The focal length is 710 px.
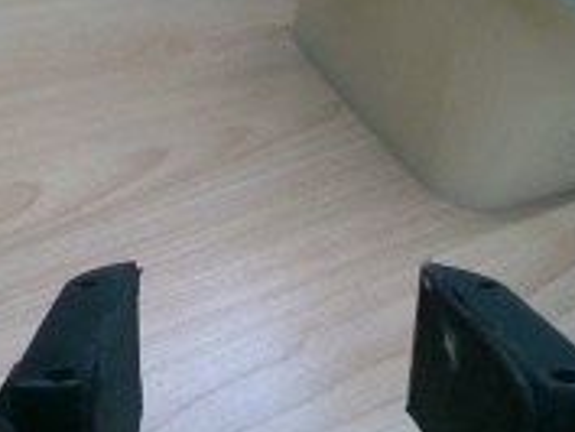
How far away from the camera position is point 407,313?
0.238m

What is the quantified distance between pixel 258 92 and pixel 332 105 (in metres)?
0.032

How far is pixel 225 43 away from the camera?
322 millimetres

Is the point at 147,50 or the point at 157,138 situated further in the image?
the point at 147,50

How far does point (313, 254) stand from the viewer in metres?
0.246

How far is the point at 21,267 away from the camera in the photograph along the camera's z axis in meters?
0.212

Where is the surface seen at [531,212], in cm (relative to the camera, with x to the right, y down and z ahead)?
(9.4, -0.1, 28.9)

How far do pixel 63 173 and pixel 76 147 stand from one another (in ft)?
0.047

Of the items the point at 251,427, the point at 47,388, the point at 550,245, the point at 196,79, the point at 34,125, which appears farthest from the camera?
the point at 196,79

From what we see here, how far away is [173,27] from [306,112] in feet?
0.245

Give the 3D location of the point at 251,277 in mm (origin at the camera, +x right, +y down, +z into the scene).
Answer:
(-12, 20, 232)

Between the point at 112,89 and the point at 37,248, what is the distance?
88 mm

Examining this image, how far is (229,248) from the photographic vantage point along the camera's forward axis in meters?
0.239

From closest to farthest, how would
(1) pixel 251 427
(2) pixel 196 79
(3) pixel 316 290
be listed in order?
(1) pixel 251 427 < (3) pixel 316 290 < (2) pixel 196 79

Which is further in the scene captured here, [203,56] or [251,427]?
[203,56]

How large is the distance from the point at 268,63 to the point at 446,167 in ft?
0.313

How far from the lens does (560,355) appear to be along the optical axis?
0.263 ft

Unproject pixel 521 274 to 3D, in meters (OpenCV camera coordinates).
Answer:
(0.083, 0.022, 0.264)

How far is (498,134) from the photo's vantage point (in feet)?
0.844

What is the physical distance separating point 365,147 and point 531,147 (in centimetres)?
6.3

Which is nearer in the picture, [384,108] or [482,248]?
[482,248]

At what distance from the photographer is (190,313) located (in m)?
0.216

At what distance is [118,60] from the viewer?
0.970ft
